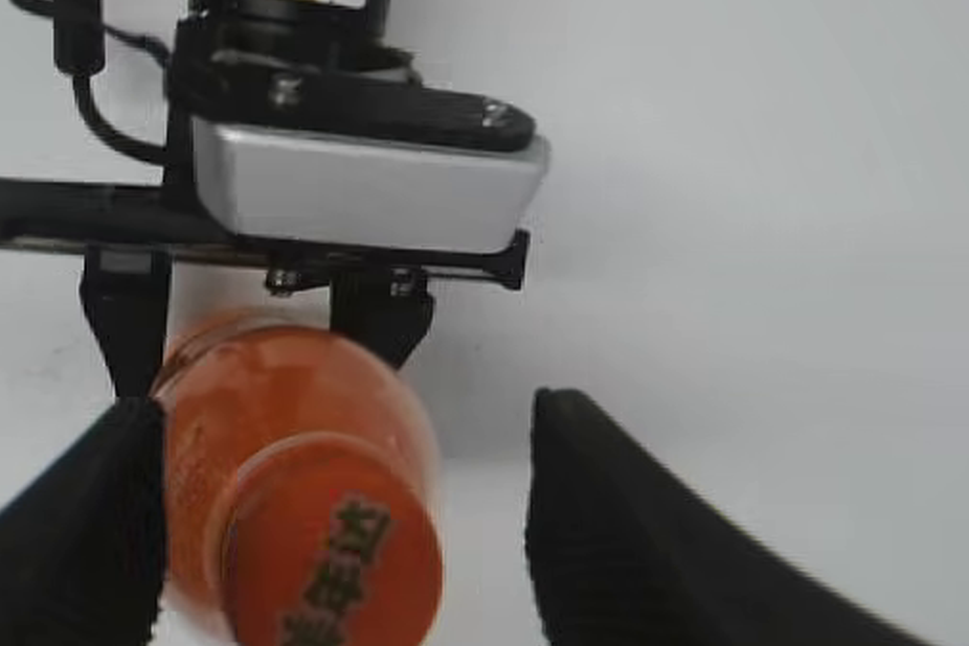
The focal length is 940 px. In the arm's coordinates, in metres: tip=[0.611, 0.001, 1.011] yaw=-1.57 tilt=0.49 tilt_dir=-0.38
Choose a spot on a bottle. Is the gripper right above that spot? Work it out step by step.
Bottle: pixel (345, 587)
Spot straight below the gripper: (309, 431)
Error right in the image ≈ 0.005 m
Error up in the image ≈ -0.024 m
Image right, in the arm's axes = (cos(yaw), sin(yaw)) = (cos(-1.57), sin(-1.57)) = (0.001, -1.000)
Image up, in the arm's axes = (-sin(yaw), cos(yaw)) = (1.000, 0.001)
Move = error right · image right + error up · image up = 0.005 · (0.001, -1.000) + (-0.024) · (1.000, 0.001) = (-0.024, -0.005) m
New position = tip + move = (0.611, 0.001) + (-0.024, -0.005) = (0.587, -0.004) m
Length of the move = √((-0.024)² + (-0.005)²) = 0.025 m
Lined up (within 0.02 m)? 0.025 ≥ 0.02, so no
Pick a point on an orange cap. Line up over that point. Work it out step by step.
Orange cap: pixel (332, 549)
Spot straight below the gripper: (309, 431)
Error right in the image ≈ 0.003 m
Error up in the image ≈ -0.018 m
Image right, in the arm's axes = (cos(yaw), sin(yaw)) = (cos(-1.57), sin(-1.57)) = (0.001, -1.000)
Image up, in the arm's axes = (-sin(yaw), cos(yaw)) = (1.000, 0.001)
Move = error right · image right + error up · image up = 0.003 · (0.001, -1.000) + (-0.018) · (1.000, 0.001) = (-0.018, -0.003) m
New position = tip + move = (0.611, 0.001) + (-0.018, -0.003) = (0.593, -0.002) m
Length of the move = √((-0.018)² + (-0.003)²) = 0.018 m
Lined up before the move (within 0.02 m)? 0.018 < 0.02, so yes
